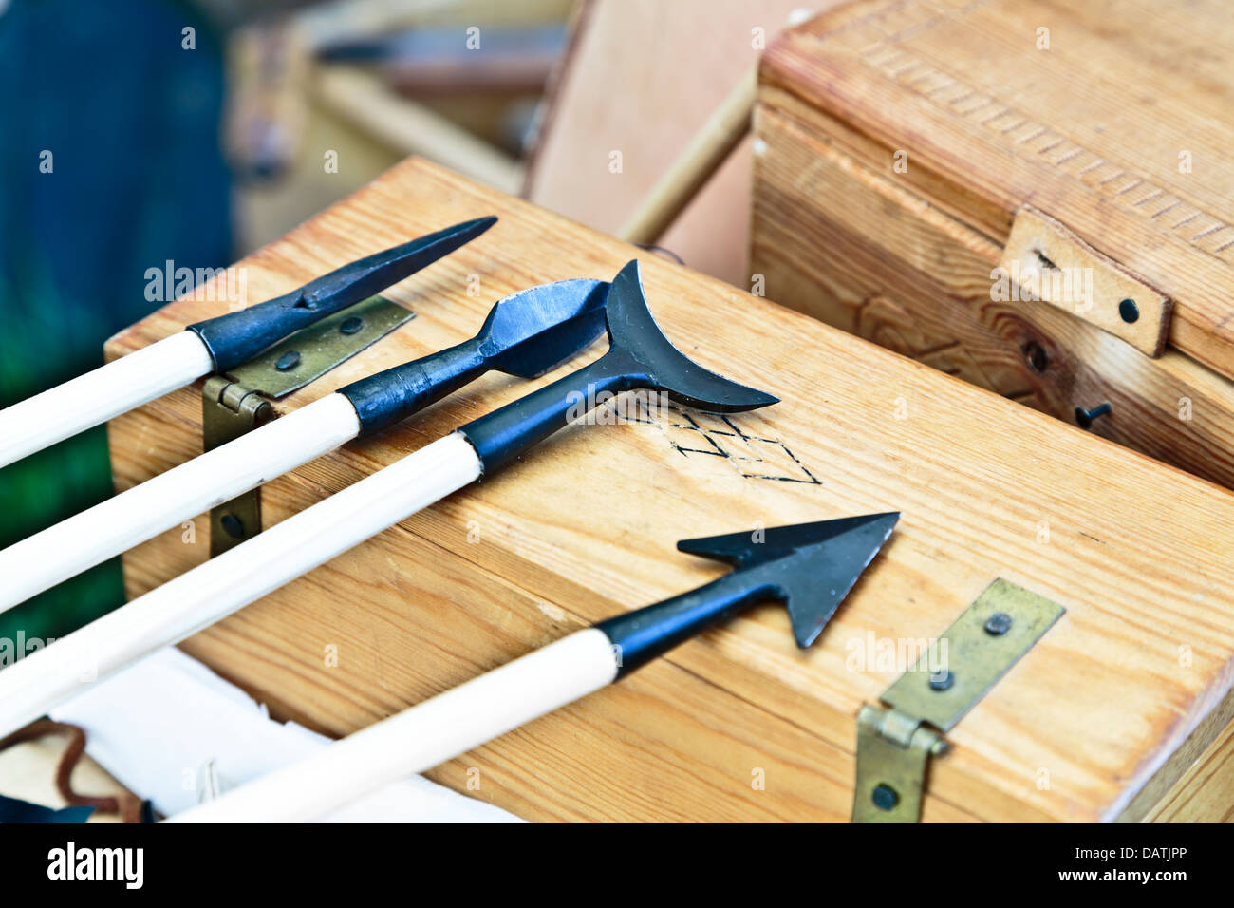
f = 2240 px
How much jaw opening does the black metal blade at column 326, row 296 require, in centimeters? 1.2 centimeters.
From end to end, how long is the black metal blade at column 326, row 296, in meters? 0.110 meters.
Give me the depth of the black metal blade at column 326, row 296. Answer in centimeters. 77.8 centimeters.
